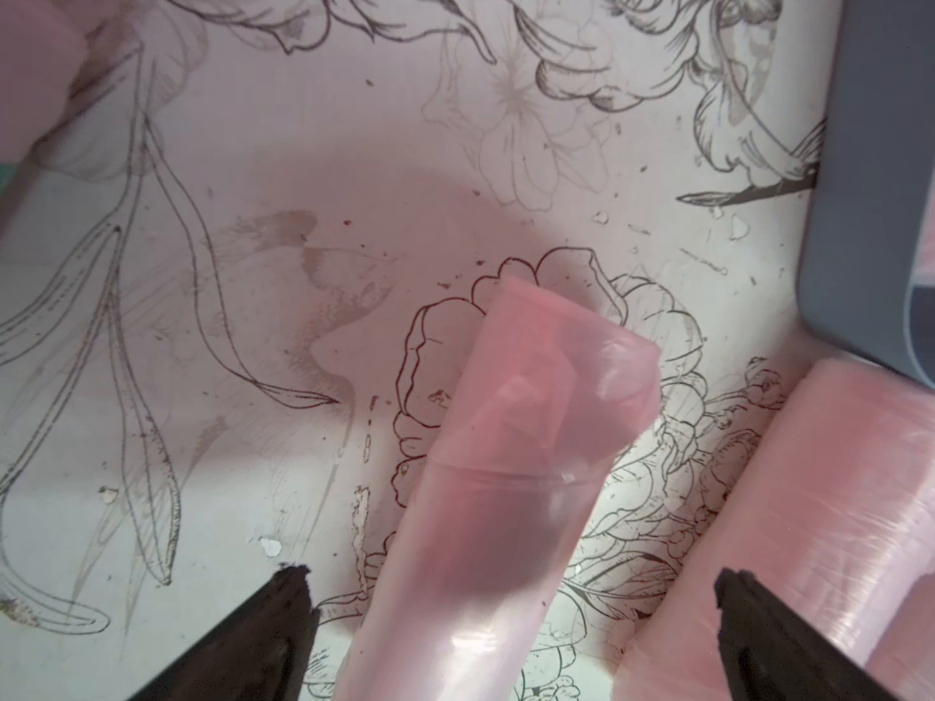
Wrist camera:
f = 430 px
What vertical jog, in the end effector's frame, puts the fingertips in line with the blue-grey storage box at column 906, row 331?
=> up by 1.7 in
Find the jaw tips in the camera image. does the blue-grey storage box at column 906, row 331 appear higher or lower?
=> higher
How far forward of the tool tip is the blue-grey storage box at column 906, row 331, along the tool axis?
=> 1.5 in
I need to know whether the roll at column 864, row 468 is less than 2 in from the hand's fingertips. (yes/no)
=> no
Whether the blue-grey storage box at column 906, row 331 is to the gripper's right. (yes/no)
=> yes
